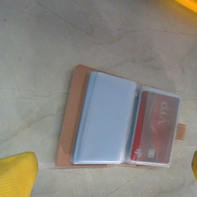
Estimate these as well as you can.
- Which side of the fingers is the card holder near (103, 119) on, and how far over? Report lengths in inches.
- 0.4 in to the left
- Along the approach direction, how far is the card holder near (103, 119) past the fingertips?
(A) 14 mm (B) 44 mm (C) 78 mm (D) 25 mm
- (C)
